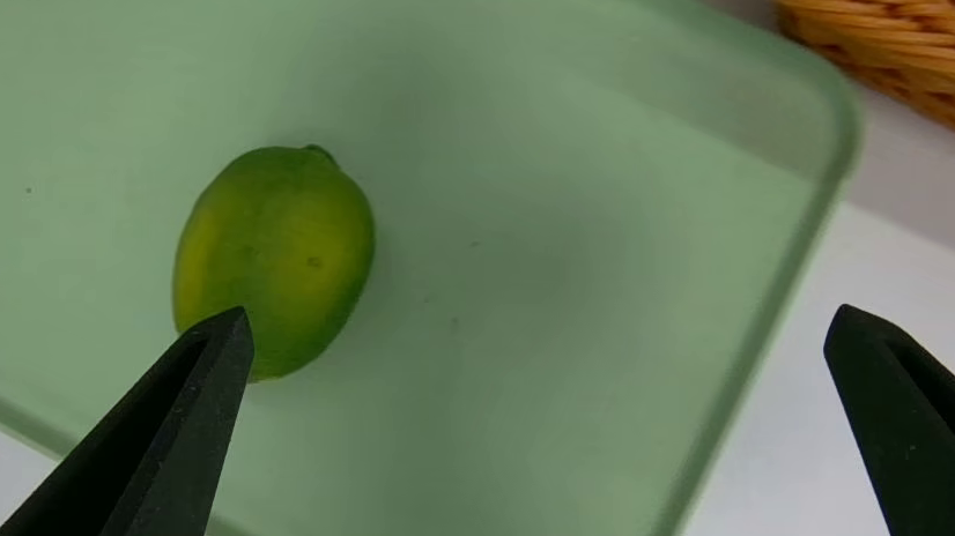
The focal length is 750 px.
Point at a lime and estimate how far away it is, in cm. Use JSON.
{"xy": [278, 232], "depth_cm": 23.5}
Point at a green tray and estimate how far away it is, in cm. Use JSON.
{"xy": [591, 140], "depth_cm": 29.9}
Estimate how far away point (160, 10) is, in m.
0.313
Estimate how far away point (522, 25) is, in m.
0.306
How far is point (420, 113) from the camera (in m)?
0.303
